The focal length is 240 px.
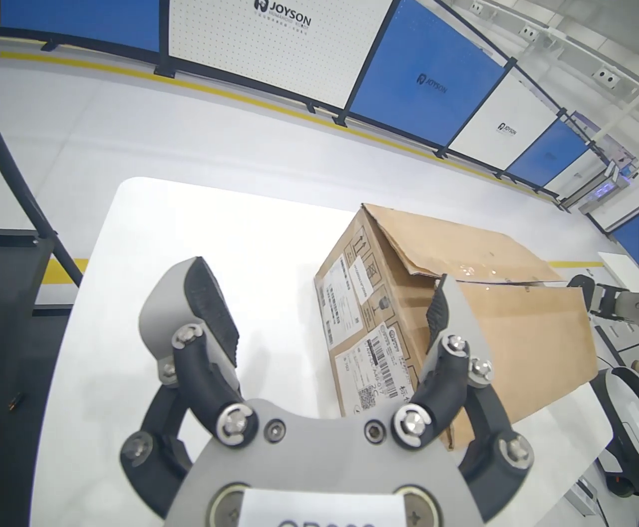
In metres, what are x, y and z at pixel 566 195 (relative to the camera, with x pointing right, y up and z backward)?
(4.472, 1.272, -4.126)

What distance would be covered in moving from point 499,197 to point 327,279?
142.97 inches

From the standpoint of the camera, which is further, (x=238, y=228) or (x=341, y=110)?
(x=341, y=110)

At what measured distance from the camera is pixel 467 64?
6.803 ft

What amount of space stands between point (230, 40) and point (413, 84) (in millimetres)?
1598

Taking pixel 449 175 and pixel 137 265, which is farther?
pixel 449 175

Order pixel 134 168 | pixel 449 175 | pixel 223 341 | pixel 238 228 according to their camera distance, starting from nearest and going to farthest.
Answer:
pixel 223 341 → pixel 238 228 → pixel 134 168 → pixel 449 175

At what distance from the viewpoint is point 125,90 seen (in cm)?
139.4

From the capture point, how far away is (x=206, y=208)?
38.8cm

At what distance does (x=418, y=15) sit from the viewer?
1703 mm

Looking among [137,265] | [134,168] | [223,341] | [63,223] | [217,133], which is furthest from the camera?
[217,133]

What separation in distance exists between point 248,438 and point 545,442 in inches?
24.33

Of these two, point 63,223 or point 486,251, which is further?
point 63,223

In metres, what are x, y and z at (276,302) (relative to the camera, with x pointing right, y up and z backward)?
(-0.071, -0.056, -0.346)

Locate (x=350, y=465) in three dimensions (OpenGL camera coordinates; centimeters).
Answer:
(0.5, -4.4, -5.0)

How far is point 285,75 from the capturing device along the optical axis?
190.3 cm

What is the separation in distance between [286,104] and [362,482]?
2.532 meters

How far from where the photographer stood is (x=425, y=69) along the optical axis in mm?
2063

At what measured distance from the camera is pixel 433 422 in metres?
0.060

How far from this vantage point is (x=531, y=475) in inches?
13.78

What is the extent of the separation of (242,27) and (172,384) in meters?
2.348

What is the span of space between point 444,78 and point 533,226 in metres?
2.228

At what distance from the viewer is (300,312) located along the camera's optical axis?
0.351 metres
